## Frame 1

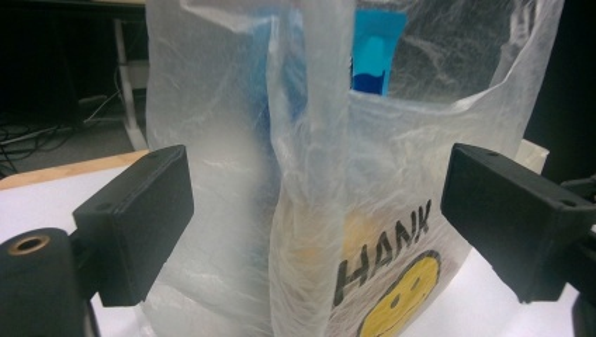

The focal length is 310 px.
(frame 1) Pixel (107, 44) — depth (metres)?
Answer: That's 1.53 meters.
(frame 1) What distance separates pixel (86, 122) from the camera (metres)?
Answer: Depth: 1.70 meters.
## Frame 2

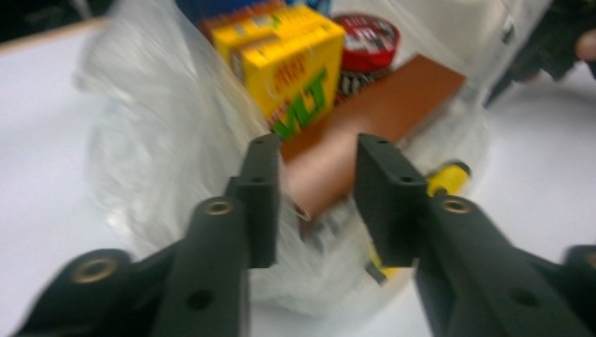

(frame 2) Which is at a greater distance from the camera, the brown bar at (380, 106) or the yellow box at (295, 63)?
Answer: The brown bar, I'd say.
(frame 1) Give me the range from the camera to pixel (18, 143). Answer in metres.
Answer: Somewhere near 1.48 meters.
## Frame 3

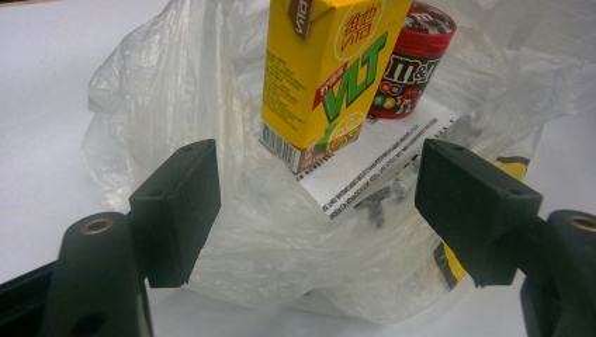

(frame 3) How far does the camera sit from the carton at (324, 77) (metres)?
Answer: About 0.15 meters from the camera.
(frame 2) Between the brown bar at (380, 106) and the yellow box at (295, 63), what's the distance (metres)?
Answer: 0.08 meters
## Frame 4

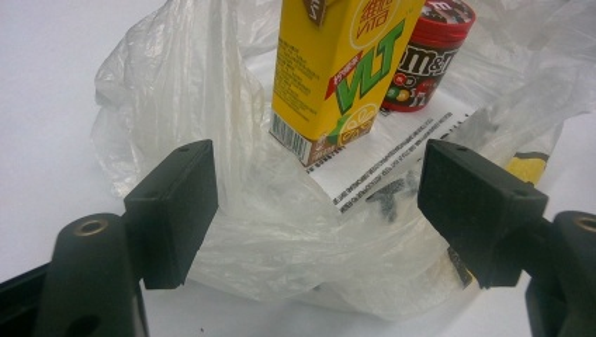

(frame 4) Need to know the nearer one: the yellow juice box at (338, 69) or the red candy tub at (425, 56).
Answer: The yellow juice box, I think.
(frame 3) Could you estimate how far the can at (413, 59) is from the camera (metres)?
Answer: Roughly 0.21 meters from the viewpoint.
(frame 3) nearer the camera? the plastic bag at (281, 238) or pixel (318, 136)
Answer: The plastic bag at (281, 238) is nearer.
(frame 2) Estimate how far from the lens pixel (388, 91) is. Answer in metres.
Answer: Approximately 0.22 meters.
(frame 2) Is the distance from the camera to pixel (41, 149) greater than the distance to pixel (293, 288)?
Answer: yes
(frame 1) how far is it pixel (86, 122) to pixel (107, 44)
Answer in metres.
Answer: 0.47 meters or so.
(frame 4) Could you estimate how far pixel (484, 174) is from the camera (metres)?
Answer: It's 0.08 meters away.
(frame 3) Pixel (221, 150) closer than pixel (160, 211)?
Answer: no
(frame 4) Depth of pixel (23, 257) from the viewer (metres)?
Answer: That's 0.14 meters.
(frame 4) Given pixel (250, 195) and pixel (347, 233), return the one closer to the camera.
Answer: Pixel (347, 233) is in front.
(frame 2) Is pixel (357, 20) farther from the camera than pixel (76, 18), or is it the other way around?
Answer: The farther one is pixel (76, 18).
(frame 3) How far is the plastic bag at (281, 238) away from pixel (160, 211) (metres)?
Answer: Just about 0.06 meters.
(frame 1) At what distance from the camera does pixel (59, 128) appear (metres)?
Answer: It's roughly 1.62 meters from the lens.
